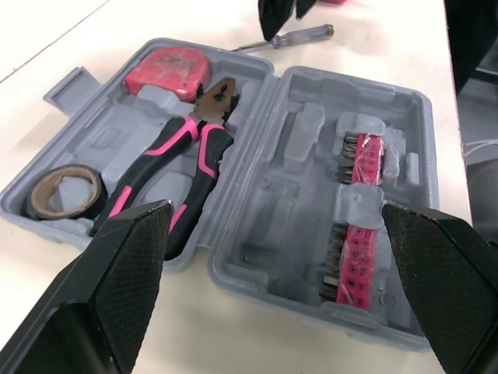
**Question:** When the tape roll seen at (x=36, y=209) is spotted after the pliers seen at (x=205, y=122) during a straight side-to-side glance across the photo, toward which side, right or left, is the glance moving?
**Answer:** left

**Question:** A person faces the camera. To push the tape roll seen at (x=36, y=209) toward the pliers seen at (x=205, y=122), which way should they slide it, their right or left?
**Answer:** left

